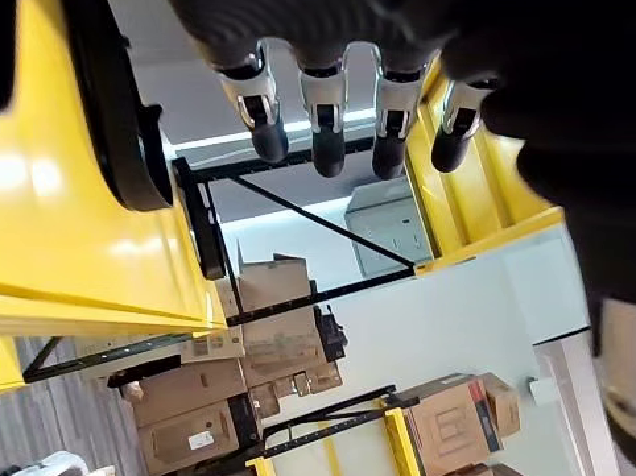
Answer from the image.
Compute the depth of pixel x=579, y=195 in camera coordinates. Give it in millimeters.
About 73 millimeters.
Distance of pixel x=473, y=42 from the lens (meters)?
About 0.076 meters.
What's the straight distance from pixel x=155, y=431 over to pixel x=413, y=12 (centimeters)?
About 223.7 centimeters.
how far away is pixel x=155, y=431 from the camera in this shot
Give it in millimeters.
About 1932 millimeters.
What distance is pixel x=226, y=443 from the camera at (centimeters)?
About 196.5 centimeters.
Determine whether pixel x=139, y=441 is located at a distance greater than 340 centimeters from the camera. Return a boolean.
False
